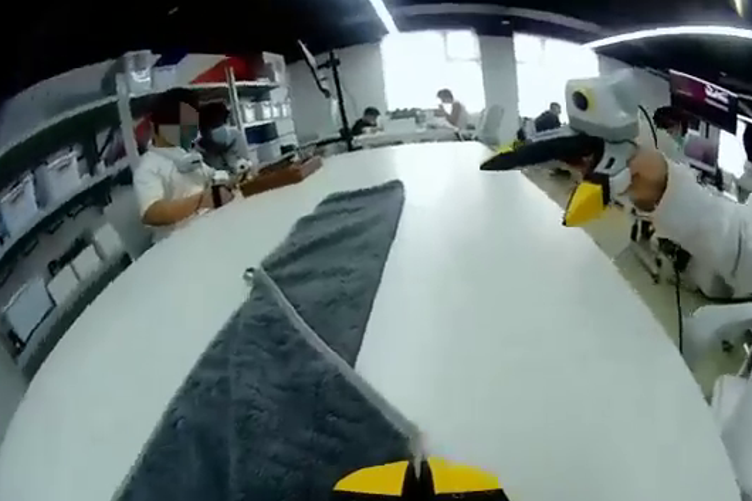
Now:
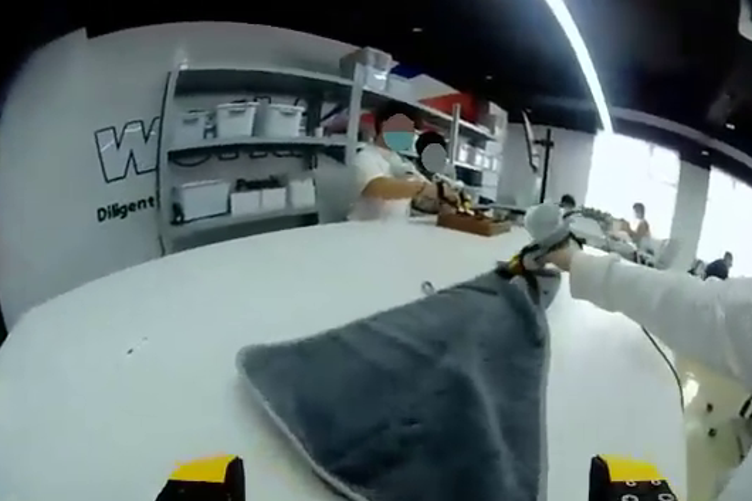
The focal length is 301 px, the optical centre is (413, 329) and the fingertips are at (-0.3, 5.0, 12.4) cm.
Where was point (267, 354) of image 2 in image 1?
out of view
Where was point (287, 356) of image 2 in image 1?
[142, 488]
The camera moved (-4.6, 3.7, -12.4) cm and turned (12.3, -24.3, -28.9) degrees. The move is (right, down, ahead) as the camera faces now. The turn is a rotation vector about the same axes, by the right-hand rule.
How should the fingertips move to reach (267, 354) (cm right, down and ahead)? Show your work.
Same point in image 1: out of view, so can't triangulate
Depth by eye ≈ 30.5 cm
Right of the camera ≈ -16.2 cm
Down from the camera ≈ 2.8 cm
Offset = (right, down, depth) − fingertips = (-16.2, 2.8, 30.5) − (-0.3, 5.0, 12.4) = (-15.9, -2.2, 18.1) cm
Between the fingers? no
